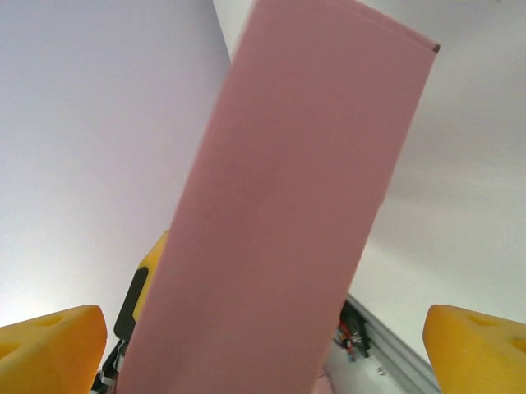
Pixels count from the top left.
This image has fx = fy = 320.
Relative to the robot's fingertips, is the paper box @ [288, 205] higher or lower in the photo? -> Higher
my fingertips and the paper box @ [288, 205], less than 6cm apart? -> Yes
